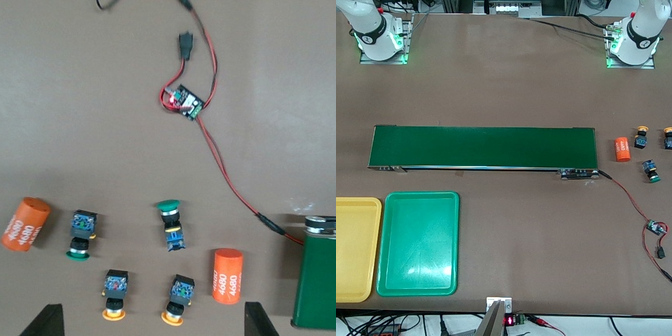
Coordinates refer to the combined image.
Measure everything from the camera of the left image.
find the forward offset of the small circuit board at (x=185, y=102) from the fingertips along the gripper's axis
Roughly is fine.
0.33 m.
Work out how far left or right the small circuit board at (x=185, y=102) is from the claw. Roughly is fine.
Right: 0.03 m.
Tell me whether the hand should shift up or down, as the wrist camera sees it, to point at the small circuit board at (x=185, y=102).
Up.
